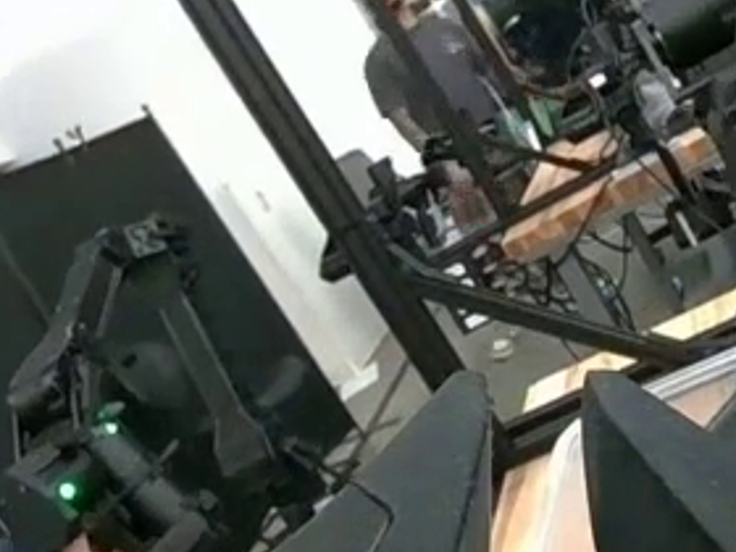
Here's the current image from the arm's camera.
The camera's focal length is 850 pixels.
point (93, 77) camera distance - 3871 millimetres
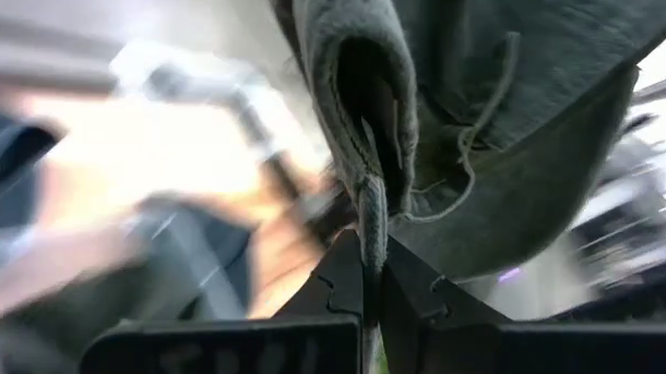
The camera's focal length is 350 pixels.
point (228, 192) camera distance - 689 millimetres
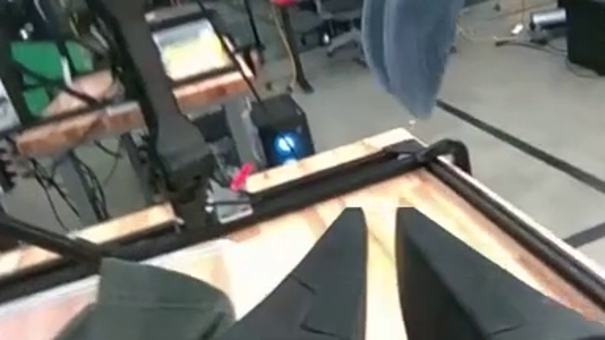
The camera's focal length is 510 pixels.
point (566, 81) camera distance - 3338 millimetres
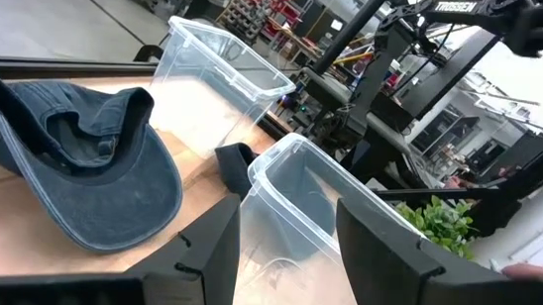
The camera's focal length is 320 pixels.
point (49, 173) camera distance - 281 millimetres
